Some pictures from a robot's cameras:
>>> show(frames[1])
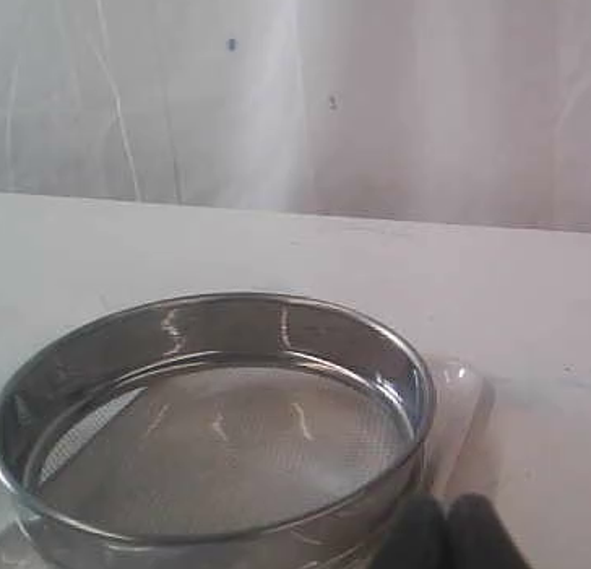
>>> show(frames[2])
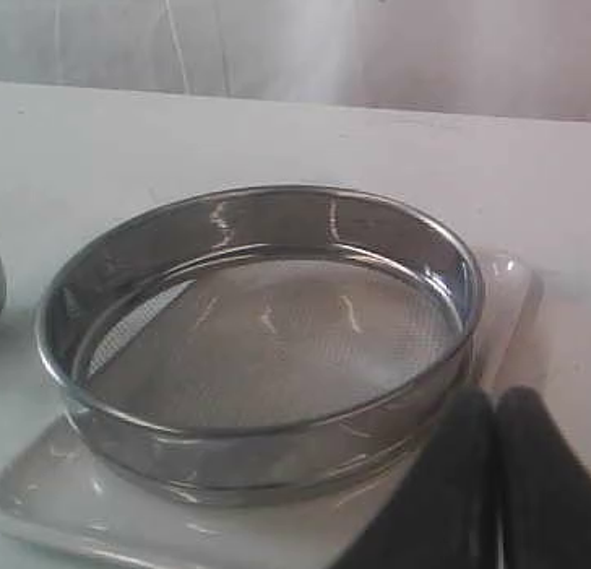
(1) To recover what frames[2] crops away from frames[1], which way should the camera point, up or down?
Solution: up
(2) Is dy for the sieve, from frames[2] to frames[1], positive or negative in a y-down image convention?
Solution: positive
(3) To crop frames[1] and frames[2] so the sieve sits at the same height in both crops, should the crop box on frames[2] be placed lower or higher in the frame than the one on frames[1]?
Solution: higher
